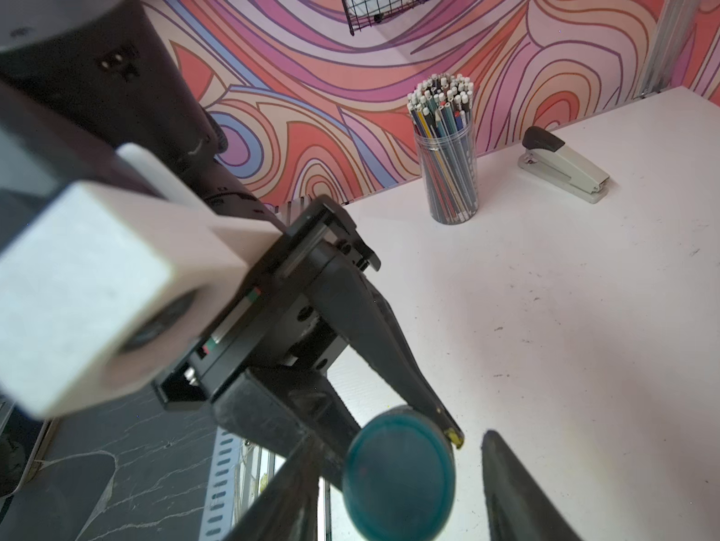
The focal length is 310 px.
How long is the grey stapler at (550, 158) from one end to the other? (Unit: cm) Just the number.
14.4
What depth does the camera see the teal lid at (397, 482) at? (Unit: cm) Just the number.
8.8
